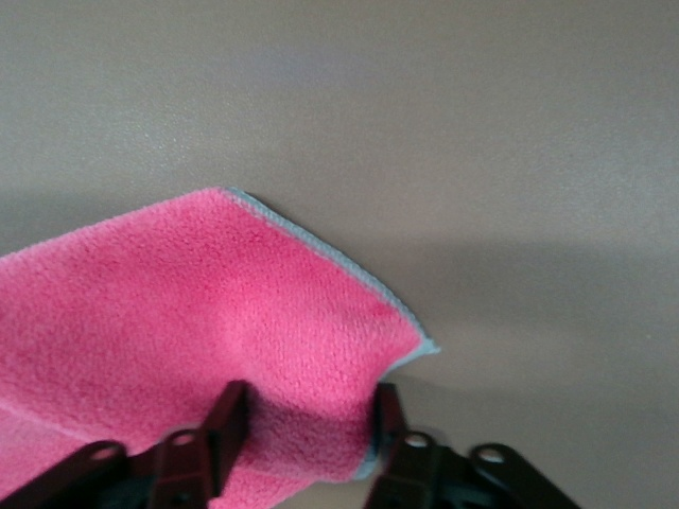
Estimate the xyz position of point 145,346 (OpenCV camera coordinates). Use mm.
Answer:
(-69, 32, 144)

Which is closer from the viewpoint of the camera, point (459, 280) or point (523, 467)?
point (523, 467)

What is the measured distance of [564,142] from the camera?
152 mm

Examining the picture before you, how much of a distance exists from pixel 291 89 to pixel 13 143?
109mm

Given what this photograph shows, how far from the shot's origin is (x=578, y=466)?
166 millimetres

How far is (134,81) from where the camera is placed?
0.501 feet

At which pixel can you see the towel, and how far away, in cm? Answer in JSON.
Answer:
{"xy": [190, 319], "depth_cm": 14.6}

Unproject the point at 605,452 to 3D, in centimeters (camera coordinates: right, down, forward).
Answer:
(10.7, 8.0, 16.5)

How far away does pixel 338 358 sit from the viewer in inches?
5.39

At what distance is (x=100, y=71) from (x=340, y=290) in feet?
0.399

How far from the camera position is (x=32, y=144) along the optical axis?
156 mm

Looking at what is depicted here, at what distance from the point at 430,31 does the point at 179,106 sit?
0.317 feet

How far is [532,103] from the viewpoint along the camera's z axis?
0.151m

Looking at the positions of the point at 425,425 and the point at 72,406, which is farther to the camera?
the point at 425,425

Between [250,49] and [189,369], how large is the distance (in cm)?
11.9

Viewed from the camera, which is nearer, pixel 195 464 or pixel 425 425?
pixel 195 464

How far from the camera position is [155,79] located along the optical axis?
15.2 cm

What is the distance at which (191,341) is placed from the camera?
0.480ft
